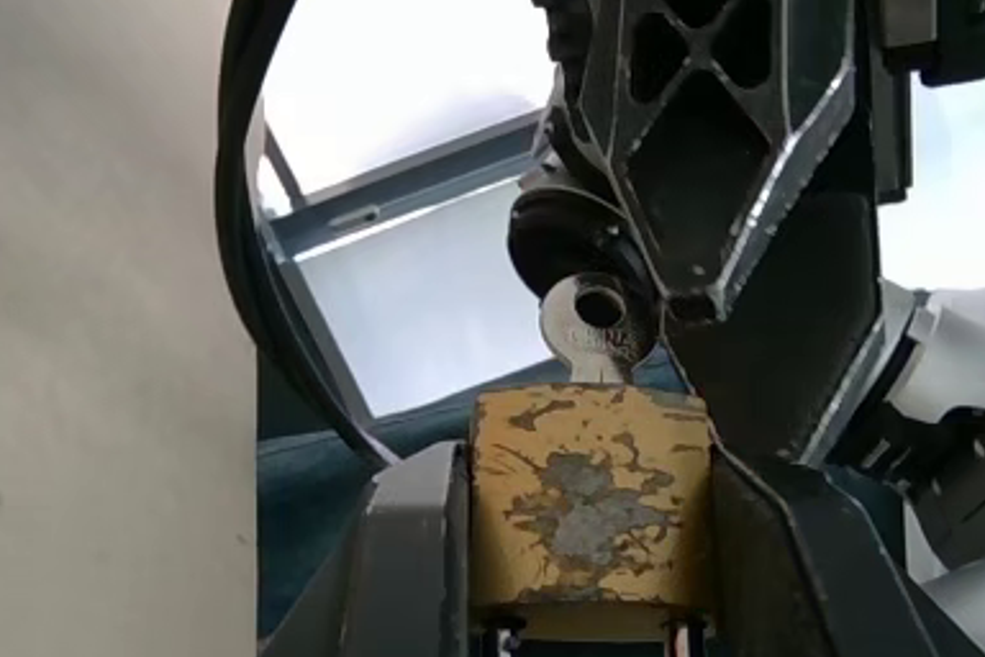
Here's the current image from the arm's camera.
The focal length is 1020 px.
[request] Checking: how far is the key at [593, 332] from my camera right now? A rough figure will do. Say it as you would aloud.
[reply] one hundred eight millimetres
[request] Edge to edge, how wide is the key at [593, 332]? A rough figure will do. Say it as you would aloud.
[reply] twelve millimetres
